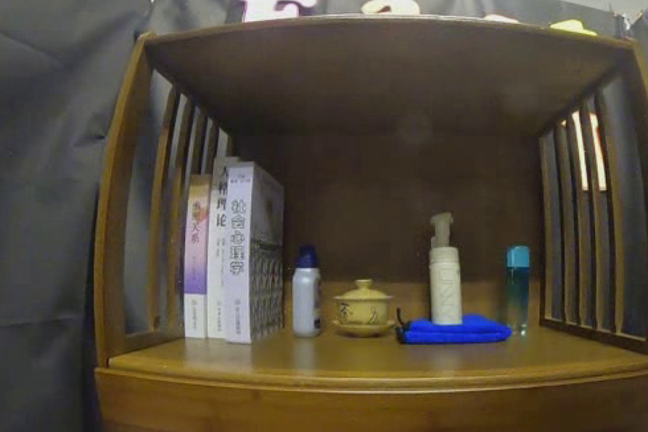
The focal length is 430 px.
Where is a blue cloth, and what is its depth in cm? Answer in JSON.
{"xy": [455, 330], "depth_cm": 53.0}
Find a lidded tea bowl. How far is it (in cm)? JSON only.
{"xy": [364, 308], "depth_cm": 56.9}
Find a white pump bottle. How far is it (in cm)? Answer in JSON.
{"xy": [445, 272], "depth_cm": 61.2}
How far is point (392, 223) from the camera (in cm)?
69.7
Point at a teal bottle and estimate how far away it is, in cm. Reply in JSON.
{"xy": [516, 288], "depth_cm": 61.1}
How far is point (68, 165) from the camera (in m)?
0.84
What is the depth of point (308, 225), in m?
0.69
